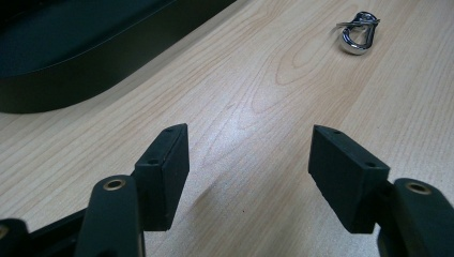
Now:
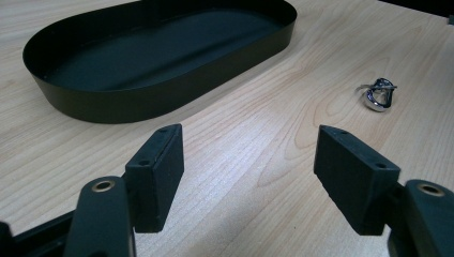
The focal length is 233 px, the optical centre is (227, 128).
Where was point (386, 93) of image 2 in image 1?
[367, 30]
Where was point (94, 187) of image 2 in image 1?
on the gripper
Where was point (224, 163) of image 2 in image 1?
hidden
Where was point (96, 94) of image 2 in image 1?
[0, 81]
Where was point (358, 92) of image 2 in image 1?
[333, 34]
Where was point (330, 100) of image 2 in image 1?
[298, 48]
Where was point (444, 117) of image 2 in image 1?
[439, 50]
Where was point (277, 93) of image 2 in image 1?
[236, 48]
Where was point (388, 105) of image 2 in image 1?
[368, 45]
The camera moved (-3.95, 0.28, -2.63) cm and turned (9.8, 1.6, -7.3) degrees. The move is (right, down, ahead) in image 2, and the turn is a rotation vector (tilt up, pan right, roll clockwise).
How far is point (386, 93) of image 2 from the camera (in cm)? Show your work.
Same point in image 1: (367, 30)
Lens distortion: small
With the camera's turn undone = (367, 30) rotated by (-9.8, -1.6, 7.3) degrees = (360, 92)
Disparity in x = 360 - 386 = -26 px
Pixels from centre = 360 - 227 = 133 px
Depth = (focal length × move right - pixels from centre × move ahead) / disparity = (233 × (-3.95) - 133 × (-2.63)) / (-26) = (-920.35 - (-349.79)) / (-26) = -570.56 / (-26) = 21.9 cm
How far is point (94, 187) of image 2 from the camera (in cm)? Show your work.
Same point in image 1: it moves with the camera, so can't triangulate
Depth by eye ≈ 6.4 cm
